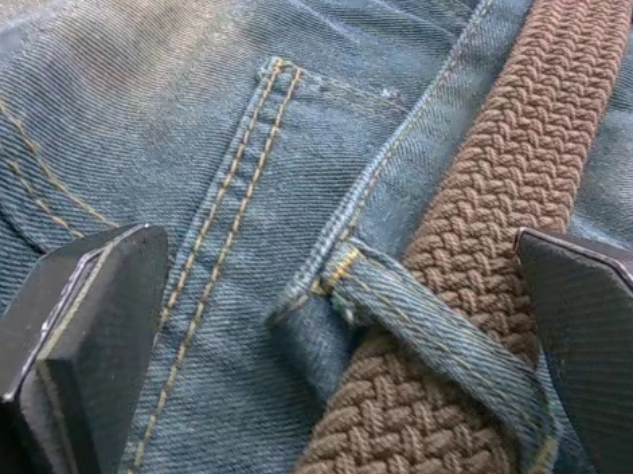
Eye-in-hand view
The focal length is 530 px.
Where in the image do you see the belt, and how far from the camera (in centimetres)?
<516, 148>, 11.7 cm

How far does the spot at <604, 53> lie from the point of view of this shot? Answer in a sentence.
The distance from the camera to the spot at <604, 53> is 14.0 cm.

